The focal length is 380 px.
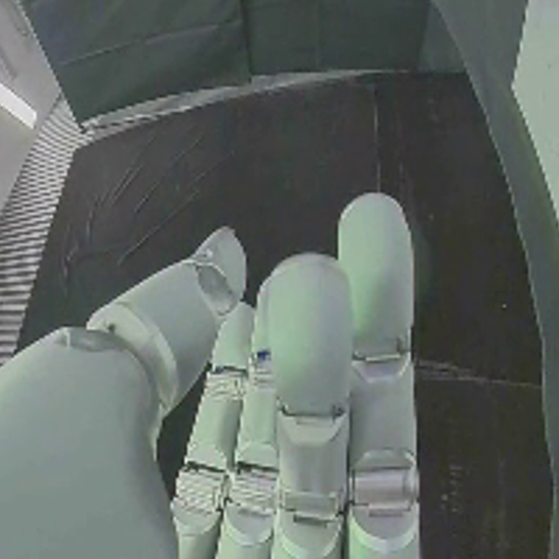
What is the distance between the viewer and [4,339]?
3.178 feet

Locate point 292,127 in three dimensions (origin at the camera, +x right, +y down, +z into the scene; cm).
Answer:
(5.7, -40.8, 130.3)

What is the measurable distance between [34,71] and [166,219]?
1.73 m

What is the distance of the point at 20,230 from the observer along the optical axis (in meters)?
1.23

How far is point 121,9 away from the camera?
120.3 cm

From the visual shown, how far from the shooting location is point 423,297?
0.95m

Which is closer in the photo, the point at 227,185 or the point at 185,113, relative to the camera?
the point at 227,185

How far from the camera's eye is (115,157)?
1.34 meters

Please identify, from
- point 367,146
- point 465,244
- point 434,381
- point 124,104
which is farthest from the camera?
point 124,104

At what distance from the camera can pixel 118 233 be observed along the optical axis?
3.708 feet

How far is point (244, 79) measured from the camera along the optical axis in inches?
57.90

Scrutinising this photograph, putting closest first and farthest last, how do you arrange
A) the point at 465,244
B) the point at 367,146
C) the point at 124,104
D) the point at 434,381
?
the point at 434,381
the point at 465,244
the point at 367,146
the point at 124,104

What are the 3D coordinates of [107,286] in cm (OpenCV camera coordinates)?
(-48.9, 0.2, 102.3)

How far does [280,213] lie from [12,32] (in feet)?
7.59

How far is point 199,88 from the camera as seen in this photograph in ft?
4.79

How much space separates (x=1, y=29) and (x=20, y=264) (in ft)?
6.18

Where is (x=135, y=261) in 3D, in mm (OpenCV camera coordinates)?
(-412, -53, 1060)

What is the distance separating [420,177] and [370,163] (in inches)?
5.95

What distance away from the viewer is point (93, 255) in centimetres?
109.5

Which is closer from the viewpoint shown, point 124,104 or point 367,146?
point 367,146

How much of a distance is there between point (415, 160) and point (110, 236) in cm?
96.2

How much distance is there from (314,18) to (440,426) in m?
1.16
